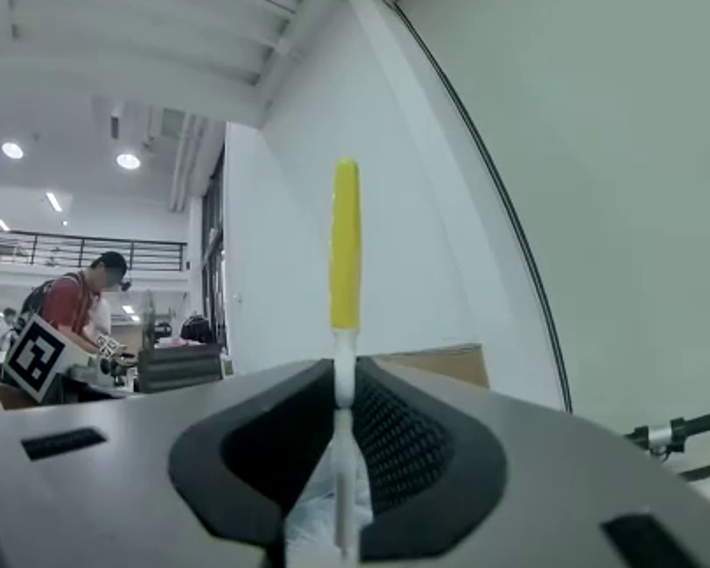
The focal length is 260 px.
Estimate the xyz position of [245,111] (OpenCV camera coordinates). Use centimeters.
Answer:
(-82.4, -124.2, 158.5)

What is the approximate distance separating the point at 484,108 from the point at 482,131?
0.276 feet

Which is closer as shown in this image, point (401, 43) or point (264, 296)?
point (401, 43)

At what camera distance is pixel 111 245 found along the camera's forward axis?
446.6cm

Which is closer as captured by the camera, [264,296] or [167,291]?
[264,296]

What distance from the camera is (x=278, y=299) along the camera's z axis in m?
1.505

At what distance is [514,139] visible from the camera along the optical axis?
64.3cm

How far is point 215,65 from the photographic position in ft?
4.432

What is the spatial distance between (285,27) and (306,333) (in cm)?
189.0

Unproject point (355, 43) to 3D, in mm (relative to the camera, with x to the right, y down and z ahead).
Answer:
(8, -1079, 886)

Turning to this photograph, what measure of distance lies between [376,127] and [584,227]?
738mm

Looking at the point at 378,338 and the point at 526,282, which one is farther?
the point at 378,338

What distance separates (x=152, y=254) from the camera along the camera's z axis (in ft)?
16.437

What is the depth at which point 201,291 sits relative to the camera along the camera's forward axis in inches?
203.99

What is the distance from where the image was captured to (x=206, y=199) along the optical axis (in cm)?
542.0

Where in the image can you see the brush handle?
(343, 247)

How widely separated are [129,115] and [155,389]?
16.822 ft

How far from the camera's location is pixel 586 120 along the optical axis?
480 millimetres
